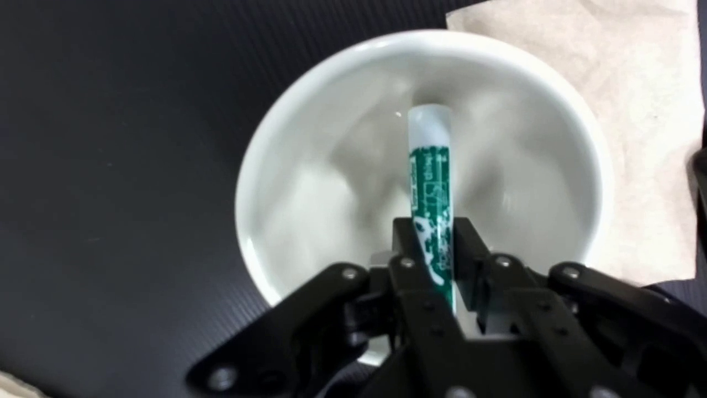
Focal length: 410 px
[request] How far off is the spot at pixel 122,124 from whoever took this picture? Answer in a sentence.
[reply] It's about 7.3 inches away.
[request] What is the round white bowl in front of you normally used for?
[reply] It is normally used for holding food.
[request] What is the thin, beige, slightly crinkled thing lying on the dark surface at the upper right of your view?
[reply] It looks like a paper napkin.
[request] What is the true 3D distance from the spot at pixel 521,230 to the green marker at 431,182? Answer in a sentence.
[reply] It's about 2.0 inches.
[request] Where along the depth axis is the white bowl at 309,209, counting from the camera? Tell me briefly.
[reply] 6.8 inches or so.
[request] Say the depth of the green marker at 431,182. Tell me briefly.
[reply] Estimated at 6.2 inches.
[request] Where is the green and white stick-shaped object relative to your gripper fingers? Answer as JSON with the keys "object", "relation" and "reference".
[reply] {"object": "green and white stick-shaped object", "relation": "between", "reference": "gripper fingers"}
